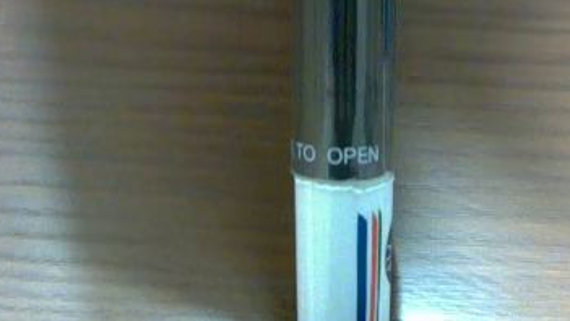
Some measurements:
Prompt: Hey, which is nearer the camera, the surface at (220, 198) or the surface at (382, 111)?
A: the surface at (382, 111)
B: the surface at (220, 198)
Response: A

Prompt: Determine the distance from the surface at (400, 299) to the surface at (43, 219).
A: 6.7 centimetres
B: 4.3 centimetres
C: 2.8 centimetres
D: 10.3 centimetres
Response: A

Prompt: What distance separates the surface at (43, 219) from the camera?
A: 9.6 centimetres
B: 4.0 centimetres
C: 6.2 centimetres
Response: A

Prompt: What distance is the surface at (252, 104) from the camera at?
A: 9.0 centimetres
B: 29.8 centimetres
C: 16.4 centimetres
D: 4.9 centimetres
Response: A

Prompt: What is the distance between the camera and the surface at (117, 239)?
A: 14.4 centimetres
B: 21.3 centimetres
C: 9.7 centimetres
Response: C

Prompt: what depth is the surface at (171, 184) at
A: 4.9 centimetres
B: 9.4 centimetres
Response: B

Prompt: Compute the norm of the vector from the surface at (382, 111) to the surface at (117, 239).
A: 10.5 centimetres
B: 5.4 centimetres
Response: B

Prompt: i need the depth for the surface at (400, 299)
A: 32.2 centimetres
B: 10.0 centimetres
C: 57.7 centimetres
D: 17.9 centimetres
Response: B

